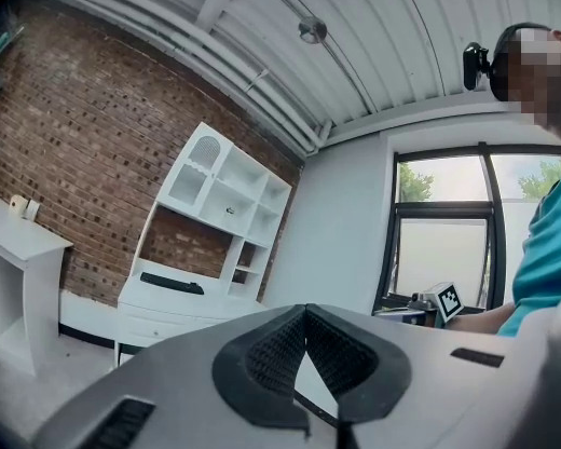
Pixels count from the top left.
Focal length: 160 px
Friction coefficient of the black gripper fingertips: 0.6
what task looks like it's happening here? Unclear, maybe handling a marker cube
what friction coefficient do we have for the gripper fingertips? The gripper fingertips have a friction coefficient of 0.6.
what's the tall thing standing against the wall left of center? It's a white hutch with open shelves and drawers.
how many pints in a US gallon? 8 pints
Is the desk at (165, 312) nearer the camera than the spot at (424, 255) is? Yes
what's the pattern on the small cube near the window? It has a black and white square marker, like a fiducial tag, on its face.
